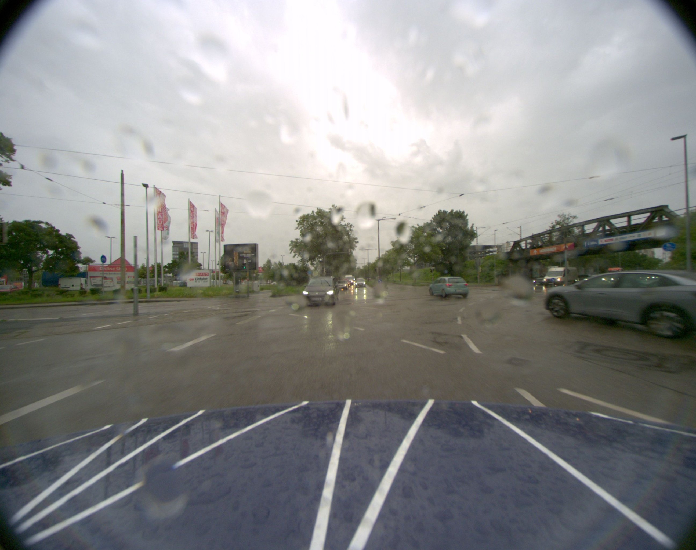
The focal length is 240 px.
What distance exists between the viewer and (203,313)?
457 inches

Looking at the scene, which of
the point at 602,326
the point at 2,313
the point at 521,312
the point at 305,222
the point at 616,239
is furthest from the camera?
the point at 305,222

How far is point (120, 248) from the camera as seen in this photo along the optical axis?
63.5ft

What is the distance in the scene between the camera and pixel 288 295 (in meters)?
23.5

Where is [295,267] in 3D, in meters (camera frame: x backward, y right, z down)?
(-52.40, -11.47, -2.24)

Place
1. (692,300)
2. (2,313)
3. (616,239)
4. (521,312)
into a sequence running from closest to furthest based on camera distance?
(692,300) → (521,312) → (2,313) → (616,239)

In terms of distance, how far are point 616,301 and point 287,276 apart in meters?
41.4

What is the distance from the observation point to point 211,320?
9.58 metres

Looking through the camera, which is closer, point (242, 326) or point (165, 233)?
point (242, 326)

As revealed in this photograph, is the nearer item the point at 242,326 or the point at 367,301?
the point at 242,326

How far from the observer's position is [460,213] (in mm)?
55028

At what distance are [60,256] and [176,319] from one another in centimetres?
3212

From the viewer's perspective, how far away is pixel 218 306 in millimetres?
15169

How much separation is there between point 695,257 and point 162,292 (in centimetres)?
3939

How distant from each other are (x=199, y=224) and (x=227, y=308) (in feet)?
82.2

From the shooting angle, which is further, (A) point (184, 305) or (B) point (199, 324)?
(A) point (184, 305)

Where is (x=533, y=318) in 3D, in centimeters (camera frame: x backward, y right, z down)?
(-894, 674, 149)

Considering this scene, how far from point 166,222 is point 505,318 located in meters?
33.4

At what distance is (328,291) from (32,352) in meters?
9.79

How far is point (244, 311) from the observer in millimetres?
12045

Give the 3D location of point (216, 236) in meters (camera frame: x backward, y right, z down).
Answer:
(-35.49, -19.36, -6.04)

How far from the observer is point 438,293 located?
18.4 meters

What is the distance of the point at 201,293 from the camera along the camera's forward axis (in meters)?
21.9
